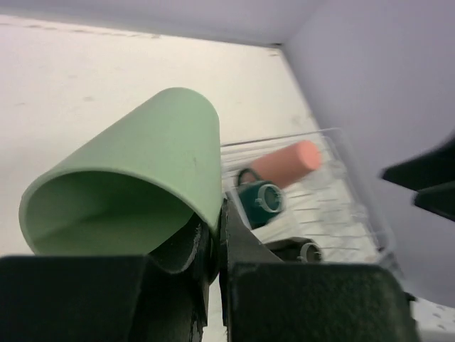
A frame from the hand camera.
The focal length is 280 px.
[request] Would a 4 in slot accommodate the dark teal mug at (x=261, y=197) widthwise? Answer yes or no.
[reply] yes
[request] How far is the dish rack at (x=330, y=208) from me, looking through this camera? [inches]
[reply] 30 in
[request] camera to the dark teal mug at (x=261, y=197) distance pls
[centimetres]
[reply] 43 cm
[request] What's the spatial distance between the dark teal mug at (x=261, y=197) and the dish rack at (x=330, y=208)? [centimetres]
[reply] 39 cm
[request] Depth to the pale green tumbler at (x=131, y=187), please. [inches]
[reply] 7 in
